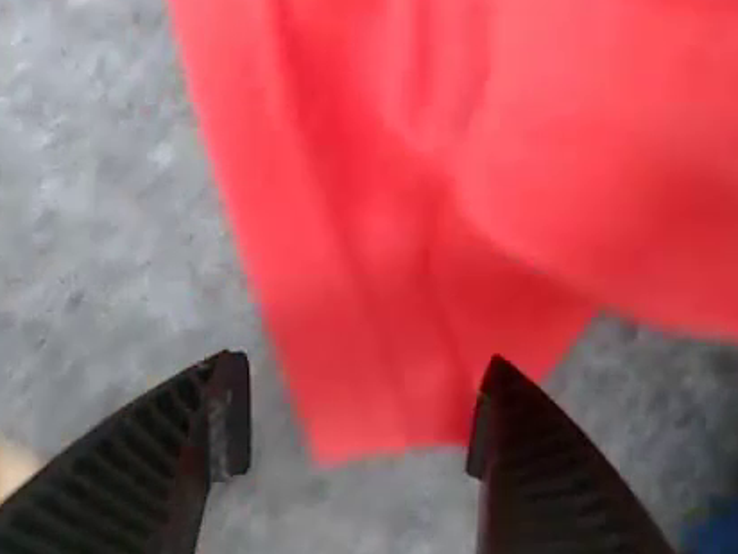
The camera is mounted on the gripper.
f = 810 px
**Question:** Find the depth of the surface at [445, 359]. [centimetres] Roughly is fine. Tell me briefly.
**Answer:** Around 15 centimeters.

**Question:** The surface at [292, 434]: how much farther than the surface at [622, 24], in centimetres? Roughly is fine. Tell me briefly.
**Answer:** Close to 3 centimeters.

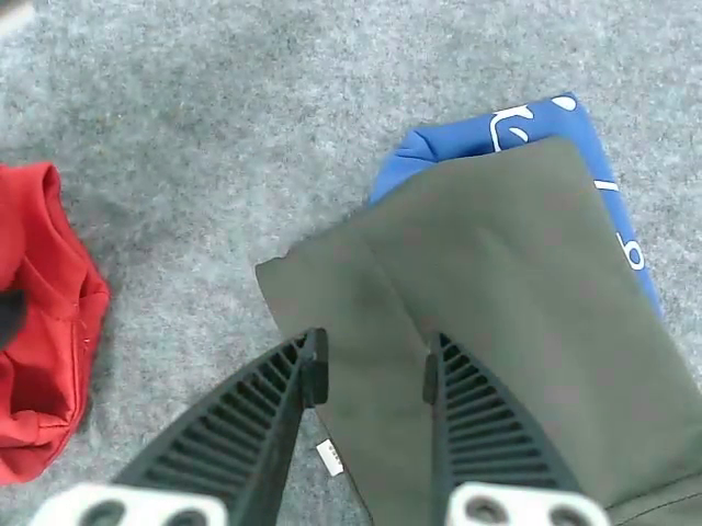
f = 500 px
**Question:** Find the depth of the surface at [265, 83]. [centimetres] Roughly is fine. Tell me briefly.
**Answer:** Around 23 centimeters.

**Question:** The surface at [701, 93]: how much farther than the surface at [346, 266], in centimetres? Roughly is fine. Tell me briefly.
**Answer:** Close to 8 centimeters.

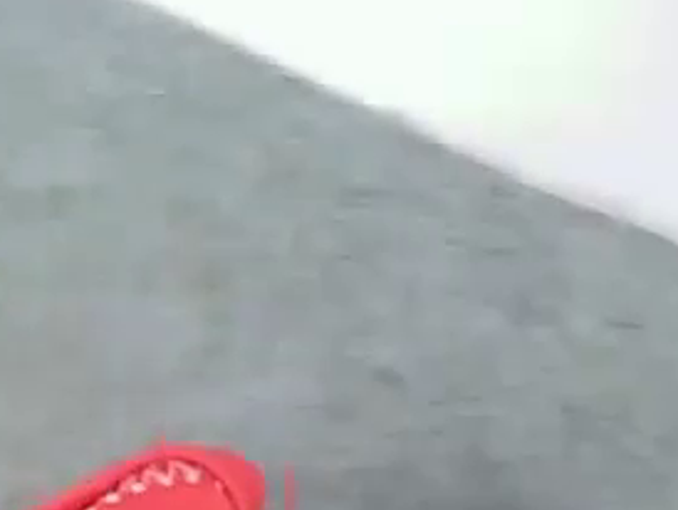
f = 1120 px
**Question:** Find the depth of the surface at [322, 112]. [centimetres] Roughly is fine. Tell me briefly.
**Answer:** Around 40 centimeters.

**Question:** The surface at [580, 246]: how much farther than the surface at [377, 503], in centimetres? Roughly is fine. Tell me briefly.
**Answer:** Close to 7 centimeters.

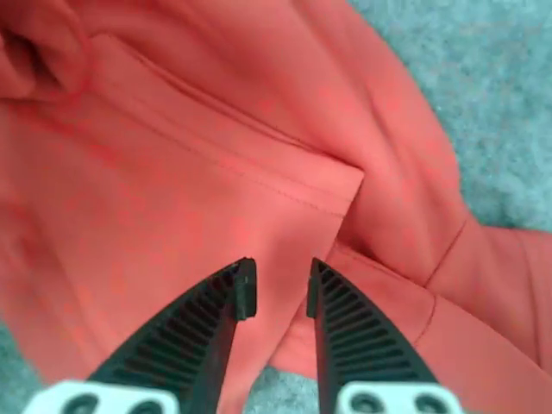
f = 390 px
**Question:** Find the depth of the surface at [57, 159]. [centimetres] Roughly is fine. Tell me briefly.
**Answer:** Around 16 centimeters.

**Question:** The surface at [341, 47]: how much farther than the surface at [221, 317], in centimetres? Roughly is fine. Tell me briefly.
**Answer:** Close to 5 centimeters.

